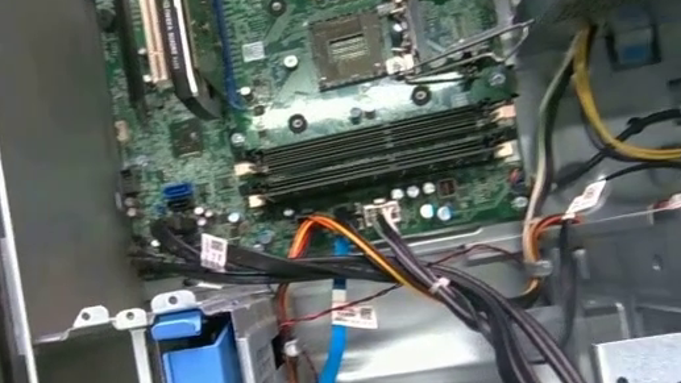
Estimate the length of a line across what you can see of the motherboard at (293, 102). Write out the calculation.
Actual size: about 24.9 cm
Edges: (112, 102), (511, 102)
Size in the image = 511 - 112 = 399 px
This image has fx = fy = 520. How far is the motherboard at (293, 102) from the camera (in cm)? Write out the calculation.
Depth = focal length * actual size / size in the image = 520 * 24.9 / 399 = 32.5 cm
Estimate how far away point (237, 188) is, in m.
0.32
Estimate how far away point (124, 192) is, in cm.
33.8
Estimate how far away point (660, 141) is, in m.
0.29
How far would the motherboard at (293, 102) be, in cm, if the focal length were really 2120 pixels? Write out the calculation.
Depth = focal length * actual size / size in the image = 2120 * 24.9 / 399 = 132.3 cm
